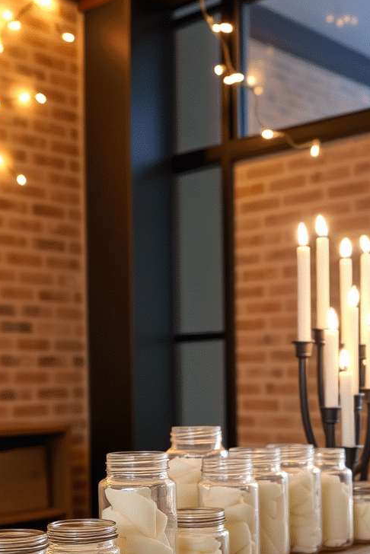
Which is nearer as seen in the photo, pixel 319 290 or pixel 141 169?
pixel 319 290

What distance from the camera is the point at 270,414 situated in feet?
11.5

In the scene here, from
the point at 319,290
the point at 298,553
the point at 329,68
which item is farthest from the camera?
the point at 329,68

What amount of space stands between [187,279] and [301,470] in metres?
2.83

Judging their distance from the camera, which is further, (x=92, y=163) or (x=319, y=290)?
(x=92, y=163)

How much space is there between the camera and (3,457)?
10.5 feet

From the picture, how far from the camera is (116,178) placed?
12.5 ft

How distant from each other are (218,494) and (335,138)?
8.57 feet

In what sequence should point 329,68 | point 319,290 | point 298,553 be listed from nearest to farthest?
point 298,553 < point 319,290 < point 329,68

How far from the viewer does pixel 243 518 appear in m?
0.99

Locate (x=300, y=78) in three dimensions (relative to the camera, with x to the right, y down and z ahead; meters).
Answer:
(0.45, -0.76, 3.66)

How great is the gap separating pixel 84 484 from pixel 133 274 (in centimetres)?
94

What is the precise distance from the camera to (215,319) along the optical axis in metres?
3.83

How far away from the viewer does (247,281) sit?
3.67m

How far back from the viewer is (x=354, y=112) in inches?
134

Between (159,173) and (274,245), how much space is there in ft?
2.11

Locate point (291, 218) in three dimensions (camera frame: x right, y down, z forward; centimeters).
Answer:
(41, -22, 357)

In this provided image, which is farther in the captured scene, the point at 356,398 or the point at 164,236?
the point at 164,236

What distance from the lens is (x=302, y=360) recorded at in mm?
1520

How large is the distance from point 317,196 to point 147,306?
0.84 meters

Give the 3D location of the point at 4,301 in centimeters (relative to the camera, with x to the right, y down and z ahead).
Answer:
(-72, 10, 360)

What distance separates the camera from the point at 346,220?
3383 mm

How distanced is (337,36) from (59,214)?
1.31 m
